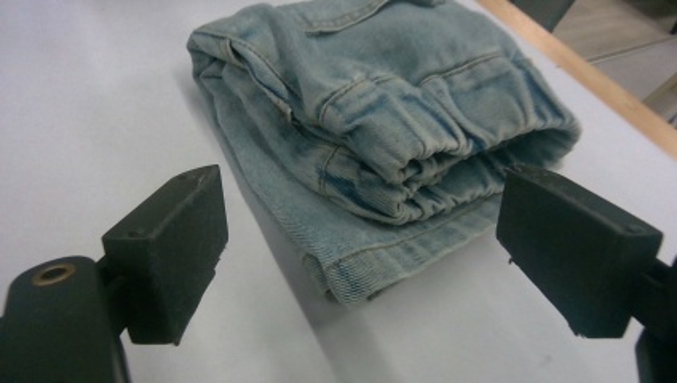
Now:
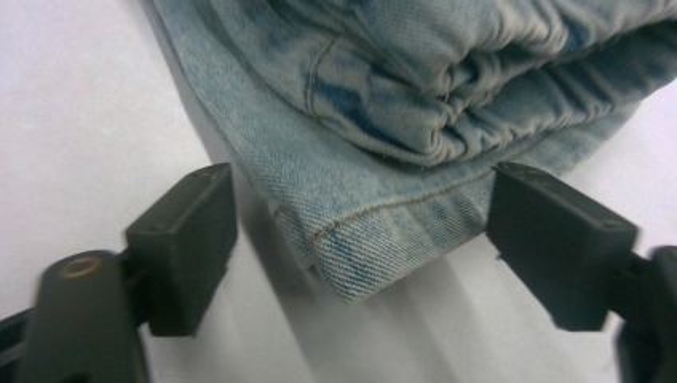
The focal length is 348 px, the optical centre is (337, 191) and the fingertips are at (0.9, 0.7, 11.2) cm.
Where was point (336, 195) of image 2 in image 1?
[340, 244]
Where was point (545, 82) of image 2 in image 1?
[478, 165]
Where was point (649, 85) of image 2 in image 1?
[545, 164]
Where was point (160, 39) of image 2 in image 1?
[225, 152]
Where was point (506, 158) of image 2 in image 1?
[457, 215]
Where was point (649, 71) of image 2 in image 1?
[544, 155]
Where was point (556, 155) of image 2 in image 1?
[493, 211]
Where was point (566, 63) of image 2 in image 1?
[490, 152]
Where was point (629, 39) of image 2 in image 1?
[528, 136]
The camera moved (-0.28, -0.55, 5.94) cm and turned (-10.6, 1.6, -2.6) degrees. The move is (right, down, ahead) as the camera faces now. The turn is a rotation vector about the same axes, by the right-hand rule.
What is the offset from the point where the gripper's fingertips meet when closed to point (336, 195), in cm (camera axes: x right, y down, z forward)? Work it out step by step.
Same point in image 1: (340, 244)
Lens distortion: small, but the parallax is too slight for a reliable depth
Depth by eye ≈ 7.7 cm
Right of the camera = (x − centre x) × depth / focal length = (336 − 337) × 7.7 / 348 = 0.0 cm
Down from the camera = (y − centre y) × depth / focal length = (195 − 191) × 7.7 / 348 = 0.1 cm
From the fingertips = (right, down, depth) − fingertips = (0.0, 0.1, 7.7) − (0.9, 0.7, 11.2) = (-0.9, -0.6, -3.5) cm
Between the fingers? maybe
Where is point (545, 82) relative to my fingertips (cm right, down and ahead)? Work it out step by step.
Same point in image 1: (478, 165)
Lens distortion: small
With the camera's turn undone = (478, 165) rotated by (10.6, -1.6, 2.6) degrees = (473, 106)
Parallax in x = 473 − 545 = -72 px
Pixels from centre = 473 − 337 = 136 px
Depth = (focal length × move right − pixels from centre × move ahead) / parallax = (348 × (-0.28) − 136 × 5.94) / (-72) = (-97.44 − 807.84) / (-72) = -905.28 / (-72) = 12.6 cm
Right of the camera = (x − centre x) × depth / focal length = (545 − 337) × 12.6 / 348 = 7.5 cm
Down from the camera = (y − centre y) × depth / focal length = (82 − 191) × 12.6 / 348 = -3.9 cm
From the fingertips = (right, down, depth) − fingertips = (7.5, -3.9, 12.6) − (0.9, 0.7, 11.2) = (6.6, -4.6, 1.4) cm
Between the fingers? no
